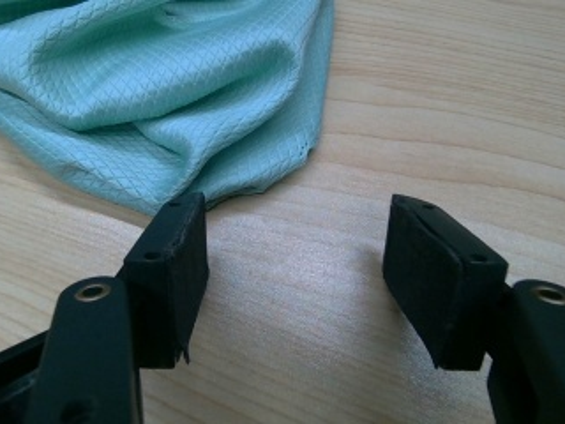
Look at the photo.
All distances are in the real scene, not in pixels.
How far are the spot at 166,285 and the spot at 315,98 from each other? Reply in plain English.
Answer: My estimate is 9.2 cm.
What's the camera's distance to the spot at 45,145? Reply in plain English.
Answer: About 11.2 cm from the camera.
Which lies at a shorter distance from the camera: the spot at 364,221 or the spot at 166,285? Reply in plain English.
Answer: The spot at 166,285 sits closer.
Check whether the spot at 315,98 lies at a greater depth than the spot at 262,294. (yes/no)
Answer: Yes.
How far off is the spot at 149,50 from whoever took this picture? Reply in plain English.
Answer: It's roughly 12.2 cm from the lens.
